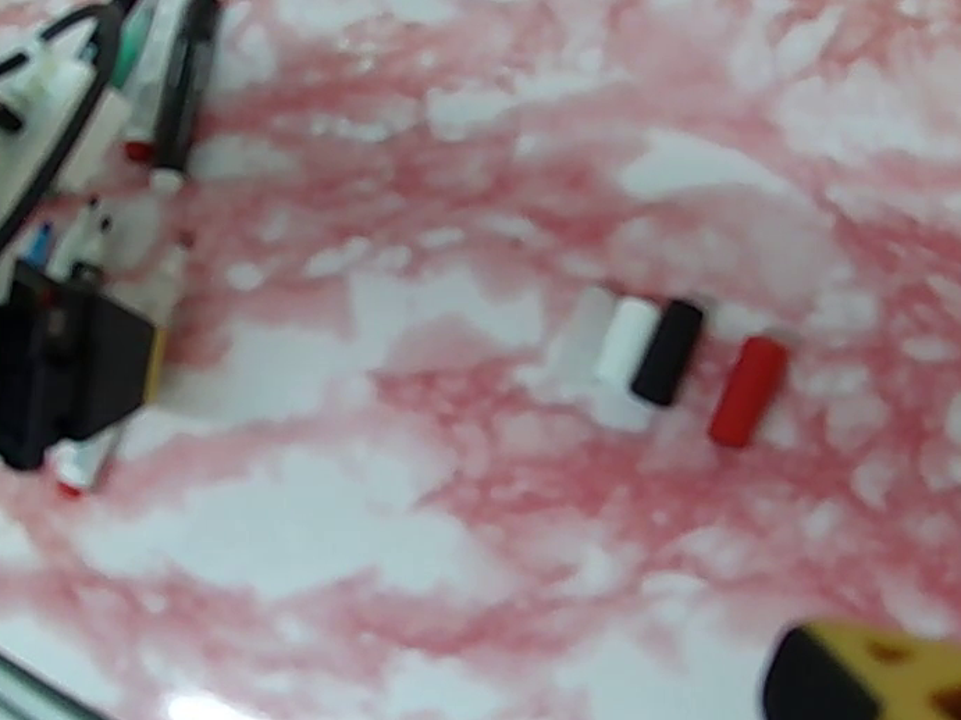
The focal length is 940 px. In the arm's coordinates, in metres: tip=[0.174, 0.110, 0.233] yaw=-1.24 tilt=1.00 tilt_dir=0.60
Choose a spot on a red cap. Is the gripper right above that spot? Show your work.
Red cap: at (754, 382)
Going straight down, the gripper lands at: (642, 670)
Gap right in the image ≈ 0.048 m
Gap up in the image ≈ 0.093 m
Image right, in the arm's axes = (cos(yaw), sin(yaw)) = (cos(-1.24), sin(-1.24)) = (0.325, -0.946)
Image up, in the arm's axes = (-sin(yaw), cos(yaw)) = (0.946, 0.325)
Move = gap right · image right + gap up · image up = 0.048 · (0.325, -0.946) + 0.093 · (0.946, 0.325) = (0.104, -0.015) m
Target = tip + move = (0.174, 0.110) + (0.104, -0.015) = (0.278, 0.095) m
Distance to move = √(0.104² + (-0.015)²) = 0.105 m
Lined up (within 0.02 m)? 0.105 ≥ 0.02, so no
